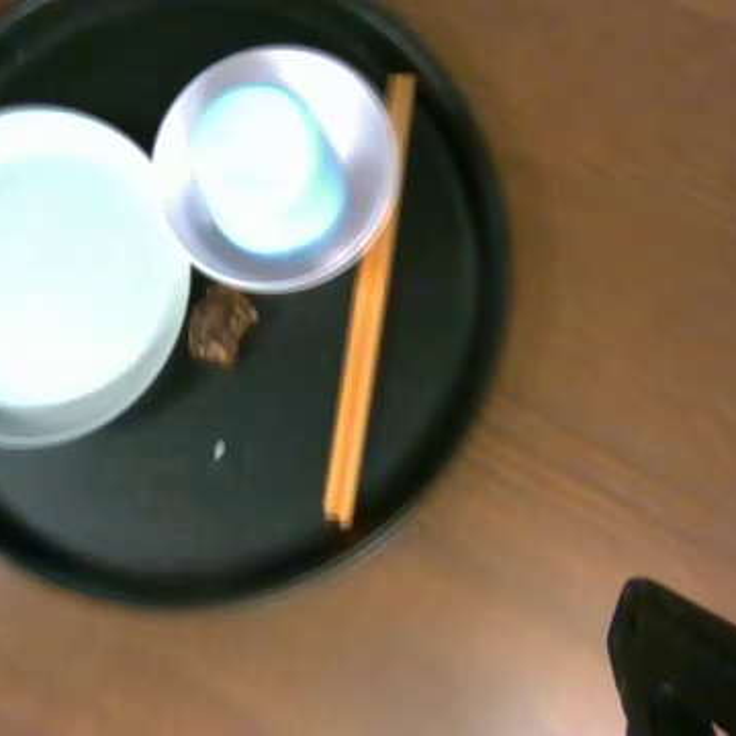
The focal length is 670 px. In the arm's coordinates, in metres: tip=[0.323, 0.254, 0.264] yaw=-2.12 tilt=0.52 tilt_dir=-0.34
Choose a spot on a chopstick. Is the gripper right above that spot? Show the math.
Chopstick: at (377, 264)
Spot straight below the gripper: (342, 472)
Error right in the picture ~ 0.019 m
Error up in the picture ~ 0.111 m
Picture right, in the arm's axes = (cos(yaw), sin(yaw)) = (cos(-2.12), sin(-2.12)) = (-0.522, -0.853)
Picture up, in the arm's axes = (-sin(yaw), cos(yaw)) = (0.853, -0.522)
Move = error right * picture right + error up * picture up = 0.019 * (-0.522, -0.853) + 0.111 * (0.853, -0.522) = (0.085, -0.074) m
New position = tip + move = (0.323, 0.254) + (0.085, -0.074) = (0.408, 0.180) m
Length of the move = sqrt(0.085**2 + (-0.074)**2) = 0.113 m
Lined up (within 0.02 m)? 0.113 >= 0.02, so no
